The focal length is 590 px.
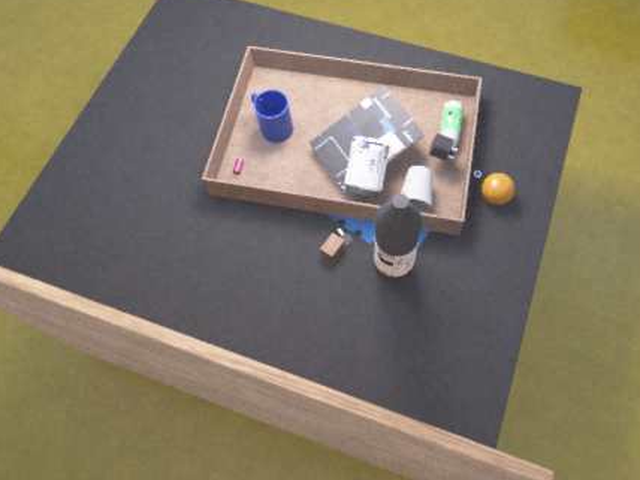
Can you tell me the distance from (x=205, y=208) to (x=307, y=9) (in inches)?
55.37

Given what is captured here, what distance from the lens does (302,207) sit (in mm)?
1376

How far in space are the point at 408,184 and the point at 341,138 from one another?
208 millimetres

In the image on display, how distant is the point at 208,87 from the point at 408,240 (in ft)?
2.524

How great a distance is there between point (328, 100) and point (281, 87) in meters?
0.131

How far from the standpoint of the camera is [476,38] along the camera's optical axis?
2341mm

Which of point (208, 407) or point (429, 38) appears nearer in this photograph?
point (208, 407)

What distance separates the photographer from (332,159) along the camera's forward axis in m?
1.394

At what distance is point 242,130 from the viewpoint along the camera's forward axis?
58.61 inches

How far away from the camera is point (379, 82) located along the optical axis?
4.971ft

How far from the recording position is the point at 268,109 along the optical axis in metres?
1.465

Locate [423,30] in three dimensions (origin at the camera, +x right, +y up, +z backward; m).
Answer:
(0.430, 0.867, -2.375)

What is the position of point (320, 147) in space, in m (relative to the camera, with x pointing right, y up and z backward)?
(0.002, 0.224, -1.407)

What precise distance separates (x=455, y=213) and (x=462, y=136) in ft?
0.704

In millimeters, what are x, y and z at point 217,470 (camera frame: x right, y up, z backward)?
(-298, -673, -1761)

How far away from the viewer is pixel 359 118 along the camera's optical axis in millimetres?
1393

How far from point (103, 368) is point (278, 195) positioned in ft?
3.151

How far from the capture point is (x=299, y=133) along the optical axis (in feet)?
4.832

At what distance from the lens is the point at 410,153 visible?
4.681 feet
